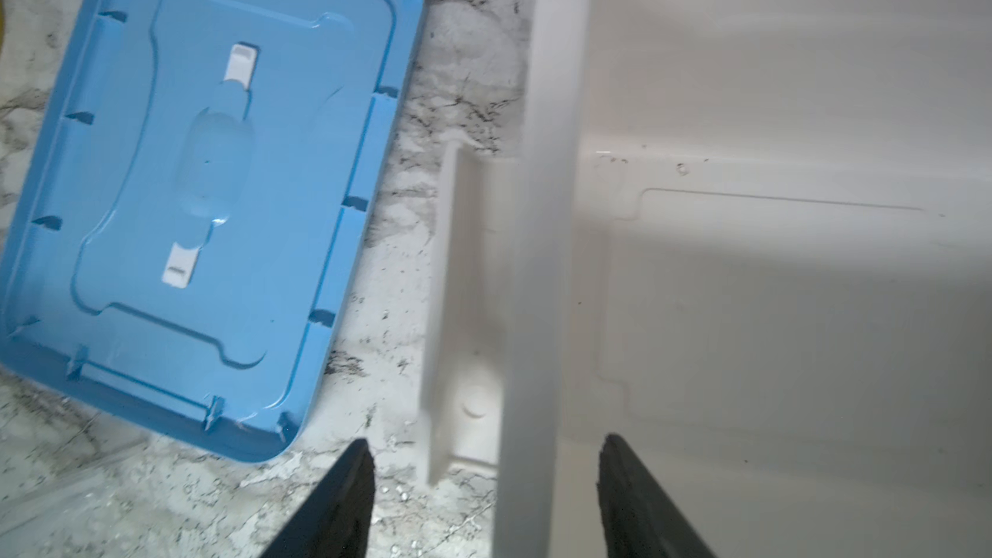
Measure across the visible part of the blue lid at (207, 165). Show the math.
Real size ≈ 24.7 cm
Opposite edges: (44, 114), (369, 216)
Apparent size = √((369 − 44)² + (216 − 114)²) = 341 px
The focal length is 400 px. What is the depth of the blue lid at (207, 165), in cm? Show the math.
Distance from the camera = focal length × real size ÷ apparent size = 400 × 24.7 ÷ 341 = 29.0 cm
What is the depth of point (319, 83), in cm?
27.6
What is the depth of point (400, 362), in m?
0.265
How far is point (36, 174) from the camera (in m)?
0.281
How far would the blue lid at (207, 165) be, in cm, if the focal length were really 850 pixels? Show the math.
Distance from the camera = focal length × real size ÷ apparent size = 850 × 24.7 ÷ 341 = 61.6 cm
